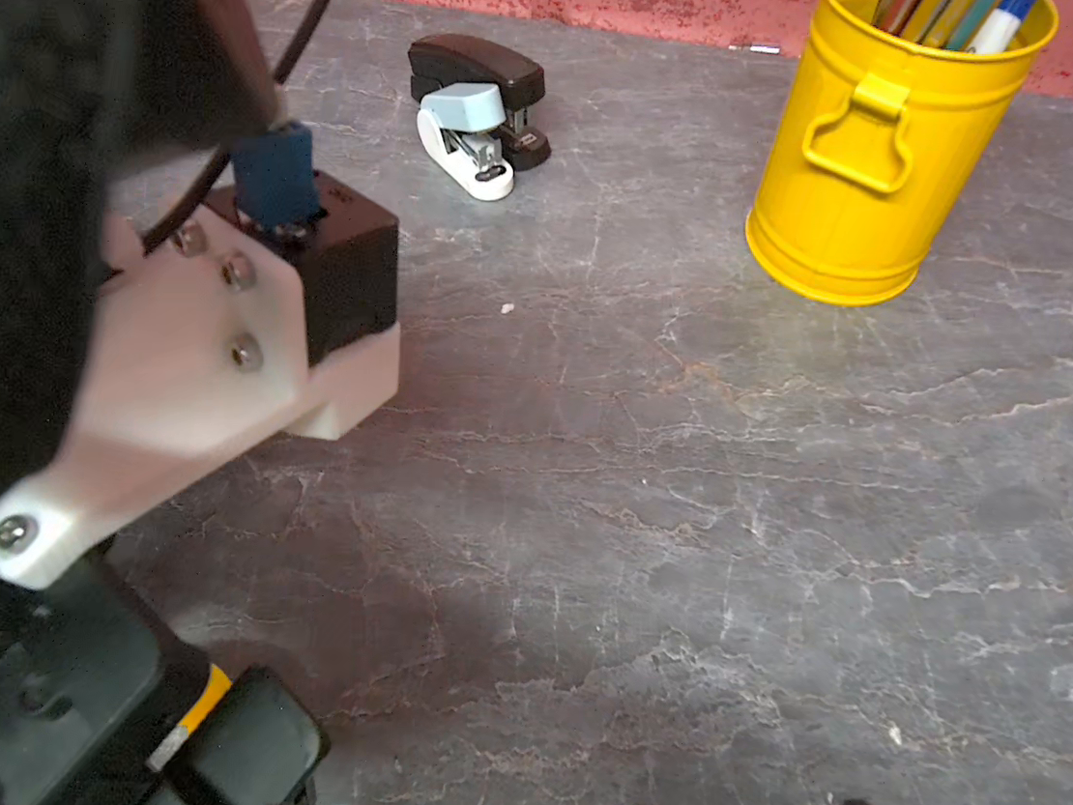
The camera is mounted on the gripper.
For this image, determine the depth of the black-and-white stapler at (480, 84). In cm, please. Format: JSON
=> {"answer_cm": 34.5}
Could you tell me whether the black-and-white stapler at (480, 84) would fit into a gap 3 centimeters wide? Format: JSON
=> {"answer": false}
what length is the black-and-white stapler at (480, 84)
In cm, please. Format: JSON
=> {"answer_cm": 8.9}
